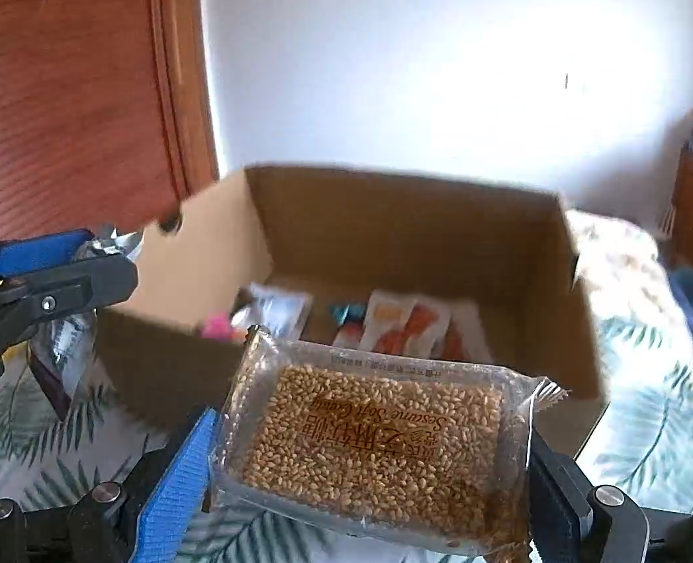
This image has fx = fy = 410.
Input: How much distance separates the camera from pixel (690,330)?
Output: 27.2 inches.
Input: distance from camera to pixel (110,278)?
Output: 5.2 inches.
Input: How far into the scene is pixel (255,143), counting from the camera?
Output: 85.3 inches.
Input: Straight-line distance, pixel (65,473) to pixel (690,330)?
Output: 43.8 inches.
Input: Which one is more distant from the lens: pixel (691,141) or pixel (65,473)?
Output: Pixel (691,141).
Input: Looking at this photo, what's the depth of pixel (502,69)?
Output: 62.6 inches.
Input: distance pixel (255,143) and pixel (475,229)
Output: 81.1 inches.
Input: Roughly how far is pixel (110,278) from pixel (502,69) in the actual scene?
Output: 75.8 inches.
